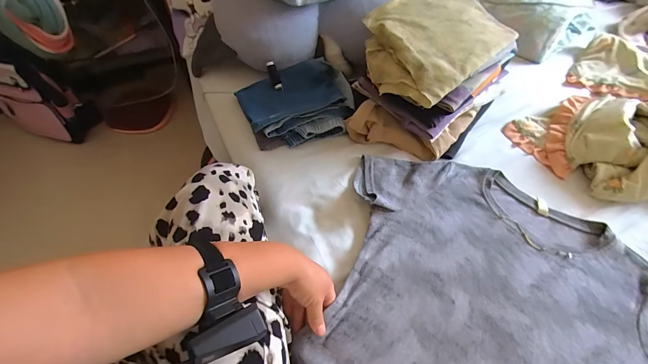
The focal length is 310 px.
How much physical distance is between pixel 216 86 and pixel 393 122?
40.8 cm

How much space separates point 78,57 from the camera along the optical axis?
1.08 metres

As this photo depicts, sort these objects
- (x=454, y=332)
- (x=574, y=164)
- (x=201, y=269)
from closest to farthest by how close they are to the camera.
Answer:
(x=201, y=269), (x=454, y=332), (x=574, y=164)

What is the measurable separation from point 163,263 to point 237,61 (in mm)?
540

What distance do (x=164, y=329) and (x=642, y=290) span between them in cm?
66.5

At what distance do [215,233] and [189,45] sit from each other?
1.974ft

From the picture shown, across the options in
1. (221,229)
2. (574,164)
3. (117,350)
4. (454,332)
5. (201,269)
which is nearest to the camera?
(117,350)

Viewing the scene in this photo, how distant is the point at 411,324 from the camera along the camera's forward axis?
1.463 feet

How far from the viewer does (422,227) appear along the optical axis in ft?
1.74

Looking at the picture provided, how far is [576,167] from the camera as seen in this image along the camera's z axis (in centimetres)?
59.9

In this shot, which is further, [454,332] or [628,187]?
[628,187]

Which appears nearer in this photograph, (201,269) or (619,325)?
(201,269)

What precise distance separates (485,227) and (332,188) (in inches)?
10.80

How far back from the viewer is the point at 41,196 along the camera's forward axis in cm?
158.7

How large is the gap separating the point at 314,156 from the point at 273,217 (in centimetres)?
14.9

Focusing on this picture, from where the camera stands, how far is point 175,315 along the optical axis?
277 mm

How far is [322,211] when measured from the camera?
544 millimetres

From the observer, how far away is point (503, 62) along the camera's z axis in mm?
601

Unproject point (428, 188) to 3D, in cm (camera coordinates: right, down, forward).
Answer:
(19.1, 1.2, 57.0)

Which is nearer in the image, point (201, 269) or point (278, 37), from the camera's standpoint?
point (201, 269)

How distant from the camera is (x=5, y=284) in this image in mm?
211

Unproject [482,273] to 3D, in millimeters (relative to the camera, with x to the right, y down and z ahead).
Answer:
(250, 145, 490)

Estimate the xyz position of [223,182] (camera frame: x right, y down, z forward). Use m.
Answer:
(-0.140, 0.001, 0.431)
